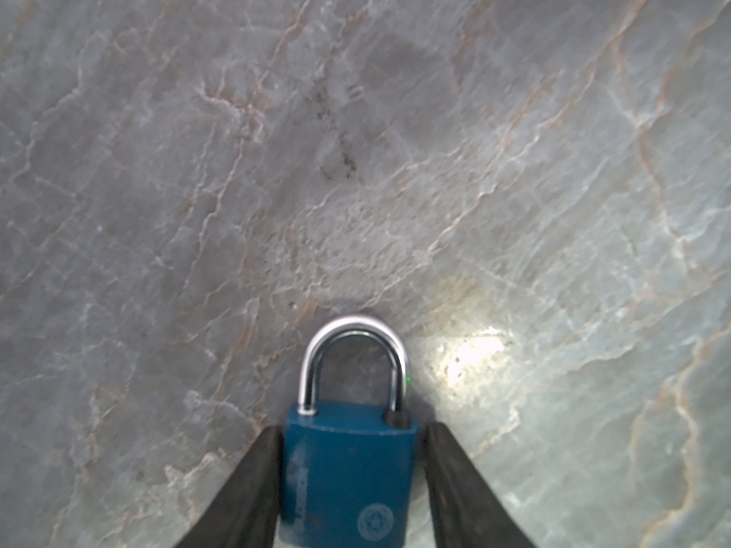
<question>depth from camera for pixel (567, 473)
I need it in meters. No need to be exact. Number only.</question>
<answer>0.10</answer>
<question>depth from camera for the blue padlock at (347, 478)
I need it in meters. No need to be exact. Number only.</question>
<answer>0.08</answer>
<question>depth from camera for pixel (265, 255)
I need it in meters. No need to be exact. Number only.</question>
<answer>0.09</answer>
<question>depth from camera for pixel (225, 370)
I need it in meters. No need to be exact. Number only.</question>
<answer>0.10</answer>
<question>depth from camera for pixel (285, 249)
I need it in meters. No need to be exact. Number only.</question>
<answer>0.09</answer>
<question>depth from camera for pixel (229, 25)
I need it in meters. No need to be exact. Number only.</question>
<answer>0.09</answer>
